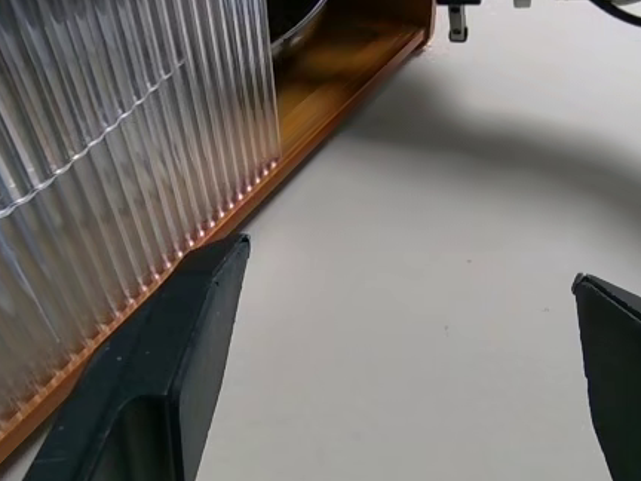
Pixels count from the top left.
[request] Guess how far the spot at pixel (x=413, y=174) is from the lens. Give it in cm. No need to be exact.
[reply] 32 centimetres
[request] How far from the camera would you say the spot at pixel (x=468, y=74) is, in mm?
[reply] 394 millimetres
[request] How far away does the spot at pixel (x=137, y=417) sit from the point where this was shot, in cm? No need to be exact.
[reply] 7 centimetres
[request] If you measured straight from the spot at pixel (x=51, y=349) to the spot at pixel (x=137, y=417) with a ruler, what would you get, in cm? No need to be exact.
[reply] 15 centimetres
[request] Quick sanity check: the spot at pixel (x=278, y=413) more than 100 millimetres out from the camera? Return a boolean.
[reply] true
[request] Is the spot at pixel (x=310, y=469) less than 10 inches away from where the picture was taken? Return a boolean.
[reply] true
